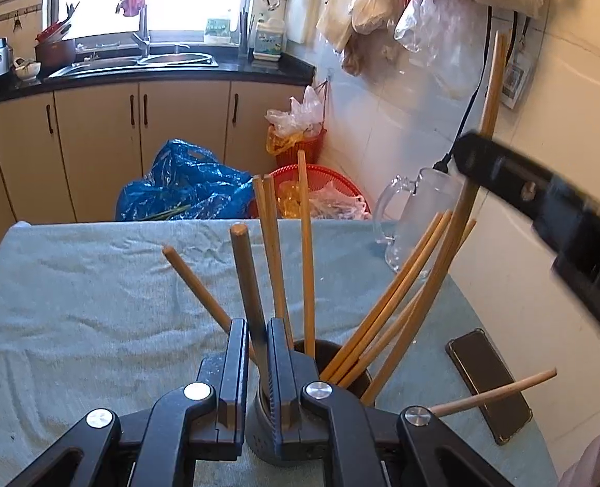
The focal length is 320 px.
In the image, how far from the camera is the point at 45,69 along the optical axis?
38.14 inches

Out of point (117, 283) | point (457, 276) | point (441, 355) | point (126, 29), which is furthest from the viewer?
point (126, 29)

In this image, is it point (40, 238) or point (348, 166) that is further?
point (348, 166)

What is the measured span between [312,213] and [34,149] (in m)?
1.199

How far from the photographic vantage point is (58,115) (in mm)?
928

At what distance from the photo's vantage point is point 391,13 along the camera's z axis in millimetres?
625

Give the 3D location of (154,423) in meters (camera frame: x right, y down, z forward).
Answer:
(-0.034, 0.044, 0.062)

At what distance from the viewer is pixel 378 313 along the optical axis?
208 mm

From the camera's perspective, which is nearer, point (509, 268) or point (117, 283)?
point (117, 283)

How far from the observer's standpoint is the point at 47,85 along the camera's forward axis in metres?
0.833

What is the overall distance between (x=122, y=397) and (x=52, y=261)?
223mm

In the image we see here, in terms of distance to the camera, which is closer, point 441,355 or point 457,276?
point 441,355

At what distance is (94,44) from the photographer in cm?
121.1

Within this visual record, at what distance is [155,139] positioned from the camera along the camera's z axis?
3.838ft

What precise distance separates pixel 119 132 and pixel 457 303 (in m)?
1.284

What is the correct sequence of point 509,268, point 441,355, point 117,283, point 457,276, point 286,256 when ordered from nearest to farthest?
point 117,283 < point 441,355 < point 286,256 < point 509,268 < point 457,276

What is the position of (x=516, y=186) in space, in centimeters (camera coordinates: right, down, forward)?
(7.1, -1.8, 8.5)

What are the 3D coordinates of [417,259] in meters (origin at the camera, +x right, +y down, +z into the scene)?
(0.080, 0.010, 0.206)

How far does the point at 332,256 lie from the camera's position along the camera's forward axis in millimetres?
465

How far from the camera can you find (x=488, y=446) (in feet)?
0.876

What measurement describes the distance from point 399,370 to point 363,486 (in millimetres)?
318

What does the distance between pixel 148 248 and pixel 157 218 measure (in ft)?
0.992

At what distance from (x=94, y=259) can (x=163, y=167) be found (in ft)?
1.583
